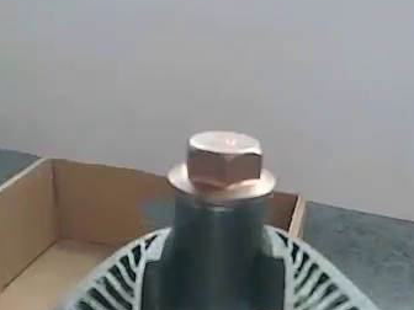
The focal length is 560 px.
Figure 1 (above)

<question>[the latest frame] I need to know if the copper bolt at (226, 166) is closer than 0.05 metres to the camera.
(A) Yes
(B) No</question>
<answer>B</answer>
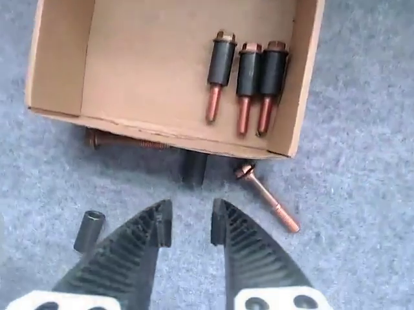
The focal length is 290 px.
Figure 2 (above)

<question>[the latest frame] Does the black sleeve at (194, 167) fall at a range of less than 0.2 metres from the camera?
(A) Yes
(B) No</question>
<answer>B</answer>
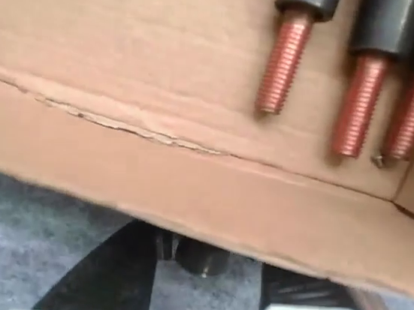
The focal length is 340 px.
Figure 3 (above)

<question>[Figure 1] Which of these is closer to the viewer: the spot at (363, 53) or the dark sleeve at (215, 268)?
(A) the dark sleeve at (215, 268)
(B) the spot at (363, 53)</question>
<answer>A</answer>
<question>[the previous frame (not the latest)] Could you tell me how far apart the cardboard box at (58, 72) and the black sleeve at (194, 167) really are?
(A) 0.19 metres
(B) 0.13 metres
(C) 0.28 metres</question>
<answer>B</answer>
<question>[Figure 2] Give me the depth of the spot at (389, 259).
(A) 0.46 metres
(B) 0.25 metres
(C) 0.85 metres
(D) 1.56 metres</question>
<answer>B</answer>
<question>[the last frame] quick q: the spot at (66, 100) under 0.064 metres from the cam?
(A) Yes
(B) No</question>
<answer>B</answer>
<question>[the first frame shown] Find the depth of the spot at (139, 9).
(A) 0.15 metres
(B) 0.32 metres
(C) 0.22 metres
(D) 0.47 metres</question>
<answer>D</answer>
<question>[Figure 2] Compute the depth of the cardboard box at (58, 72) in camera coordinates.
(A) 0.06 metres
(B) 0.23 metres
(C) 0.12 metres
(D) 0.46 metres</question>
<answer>B</answer>
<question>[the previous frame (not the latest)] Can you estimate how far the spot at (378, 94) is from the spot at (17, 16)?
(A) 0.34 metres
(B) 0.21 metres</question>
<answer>A</answer>
